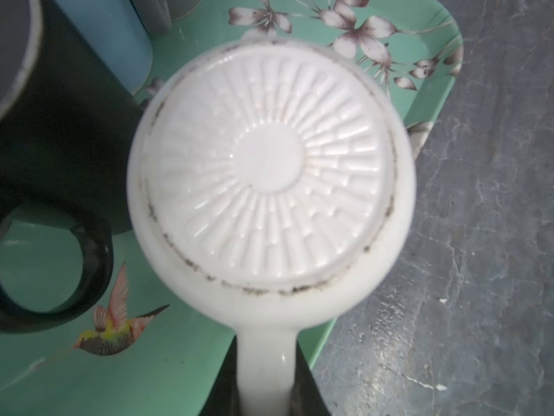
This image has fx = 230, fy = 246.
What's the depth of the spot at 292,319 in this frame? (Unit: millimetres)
63 mm
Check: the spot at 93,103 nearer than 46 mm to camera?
No
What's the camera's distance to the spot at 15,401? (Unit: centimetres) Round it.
13 cm
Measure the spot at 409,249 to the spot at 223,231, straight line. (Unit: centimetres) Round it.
15 cm
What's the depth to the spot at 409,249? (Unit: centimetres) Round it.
16 cm
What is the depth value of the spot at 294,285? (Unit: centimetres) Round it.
6 cm
